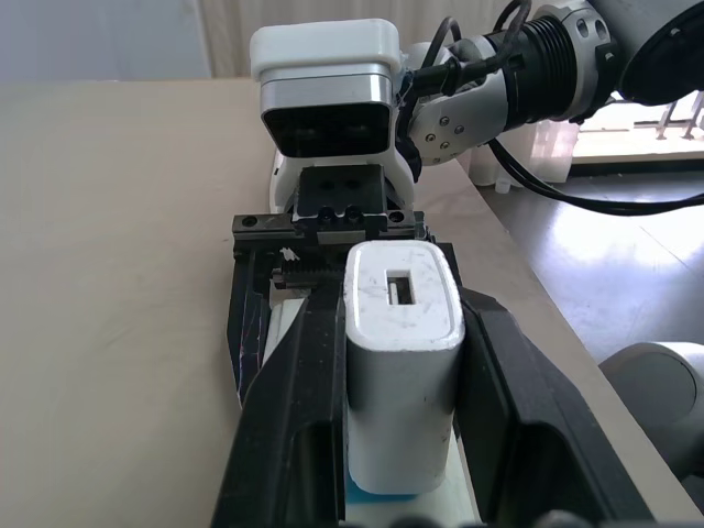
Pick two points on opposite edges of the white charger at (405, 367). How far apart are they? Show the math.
Real size ≈ 5.7 cm
Opposite edges: (402, 240), (409, 494)
Size in the image = sqrt((409 - 402)^2 + (494 - 240)^2) = 254 px
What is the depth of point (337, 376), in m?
0.06
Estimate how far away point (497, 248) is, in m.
0.27
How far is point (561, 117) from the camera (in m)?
0.26
